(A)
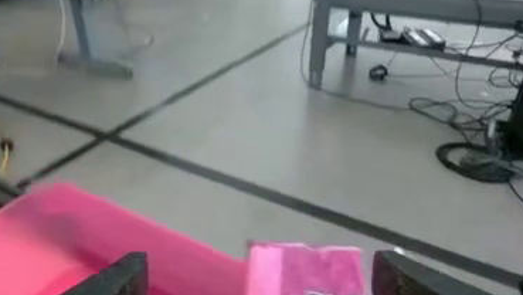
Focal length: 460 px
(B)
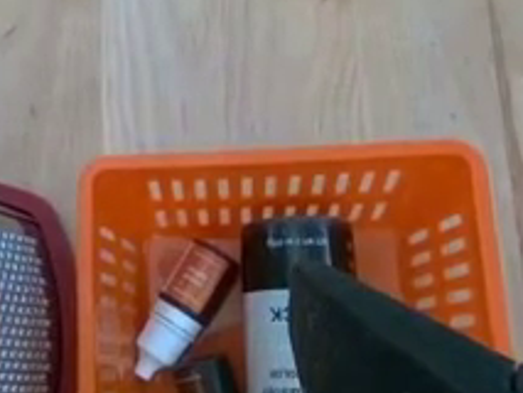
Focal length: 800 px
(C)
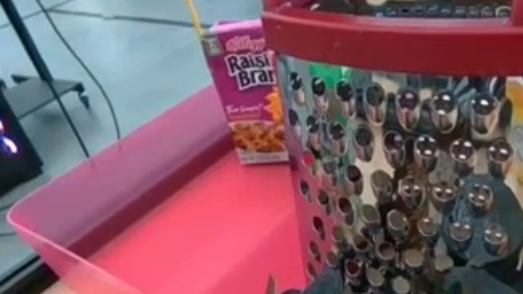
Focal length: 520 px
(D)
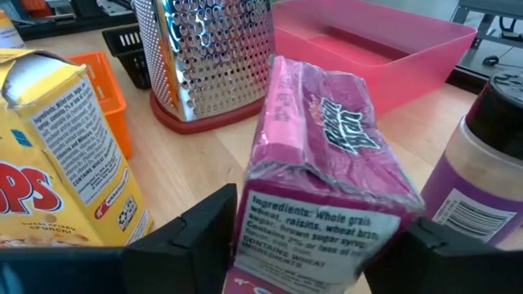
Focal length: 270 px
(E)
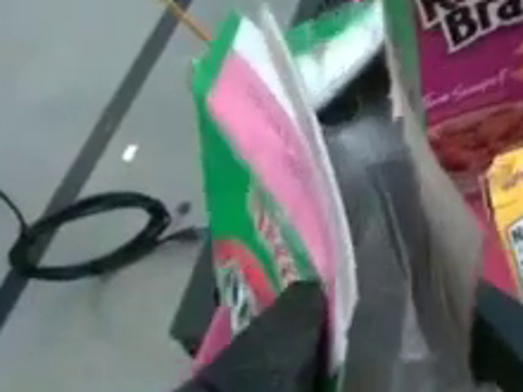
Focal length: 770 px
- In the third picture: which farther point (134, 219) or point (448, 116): point (134, 219)
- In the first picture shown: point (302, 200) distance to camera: 179 cm
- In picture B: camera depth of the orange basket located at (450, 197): 25 cm
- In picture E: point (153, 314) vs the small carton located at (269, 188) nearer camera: the small carton located at (269, 188)
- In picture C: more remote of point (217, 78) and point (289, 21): point (217, 78)
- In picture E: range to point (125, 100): 184 cm
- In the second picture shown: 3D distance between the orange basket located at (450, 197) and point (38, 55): 16 cm
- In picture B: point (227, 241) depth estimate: 28 cm
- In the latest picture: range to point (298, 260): 10 cm
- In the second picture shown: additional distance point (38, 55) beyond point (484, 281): 7 cm
